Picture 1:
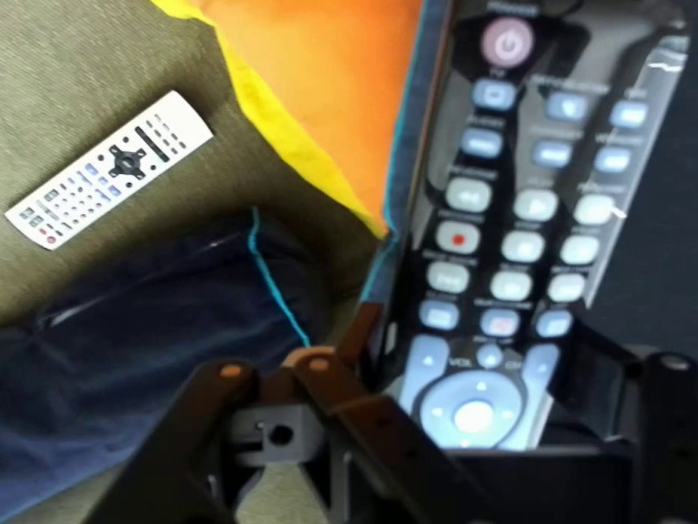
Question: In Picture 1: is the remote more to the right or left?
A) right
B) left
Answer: B

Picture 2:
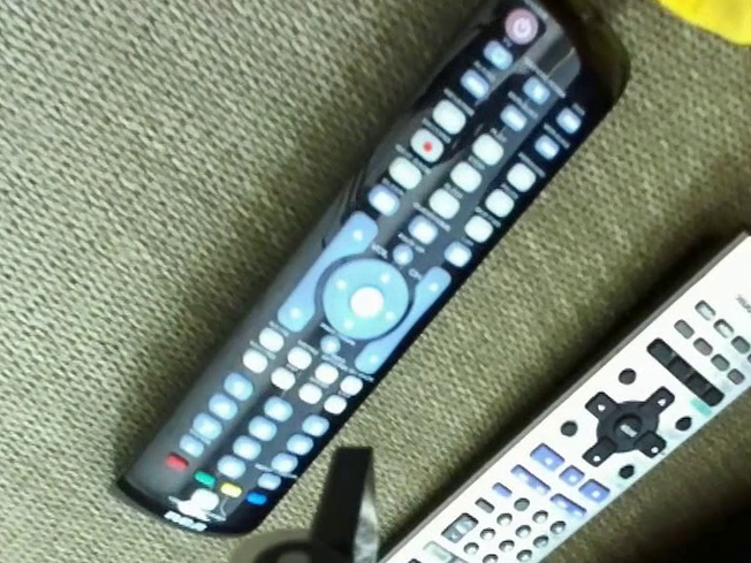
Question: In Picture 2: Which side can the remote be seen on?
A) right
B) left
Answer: A

